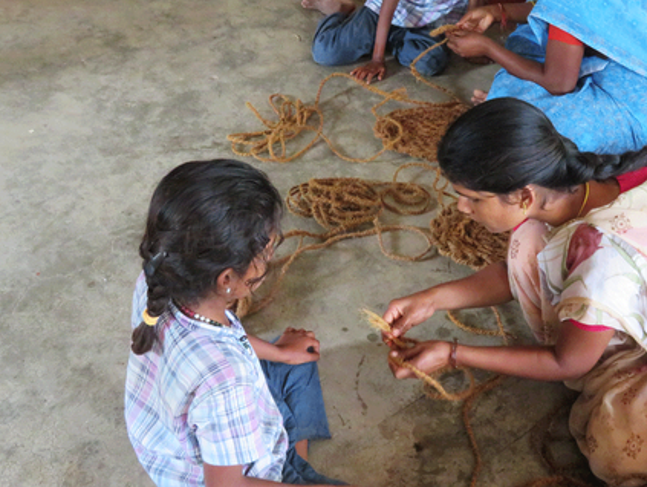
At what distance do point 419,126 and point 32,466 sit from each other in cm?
189

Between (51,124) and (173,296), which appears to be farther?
(51,124)

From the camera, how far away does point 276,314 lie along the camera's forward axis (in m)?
2.60

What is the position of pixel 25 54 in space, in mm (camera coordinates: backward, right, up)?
(-3776, -1317, 839)

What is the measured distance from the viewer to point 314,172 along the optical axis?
10.3 ft

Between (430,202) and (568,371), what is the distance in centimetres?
123

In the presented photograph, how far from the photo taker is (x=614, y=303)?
1746mm

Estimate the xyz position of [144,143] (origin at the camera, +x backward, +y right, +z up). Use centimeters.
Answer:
(-327, -69, 39)

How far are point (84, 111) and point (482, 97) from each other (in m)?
1.61

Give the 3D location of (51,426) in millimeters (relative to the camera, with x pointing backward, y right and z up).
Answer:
(-2259, -714, -480)

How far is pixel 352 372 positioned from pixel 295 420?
12.7 inches

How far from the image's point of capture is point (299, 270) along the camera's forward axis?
9.01 feet

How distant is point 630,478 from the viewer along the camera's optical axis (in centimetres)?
200

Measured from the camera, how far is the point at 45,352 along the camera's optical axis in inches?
96.8

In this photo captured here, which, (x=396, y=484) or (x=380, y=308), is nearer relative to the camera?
(x=396, y=484)

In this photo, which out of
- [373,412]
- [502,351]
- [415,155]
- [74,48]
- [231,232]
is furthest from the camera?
[74,48]

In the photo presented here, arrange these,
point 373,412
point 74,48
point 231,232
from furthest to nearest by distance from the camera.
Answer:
point 74,48, point 373,412, point 231,232

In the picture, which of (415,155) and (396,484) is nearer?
(396,484)

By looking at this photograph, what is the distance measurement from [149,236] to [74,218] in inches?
58.5

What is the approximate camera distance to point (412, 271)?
8.97 feet

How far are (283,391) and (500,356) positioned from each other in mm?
565

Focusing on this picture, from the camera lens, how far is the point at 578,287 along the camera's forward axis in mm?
1769

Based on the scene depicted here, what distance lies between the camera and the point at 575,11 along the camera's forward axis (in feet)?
8.82
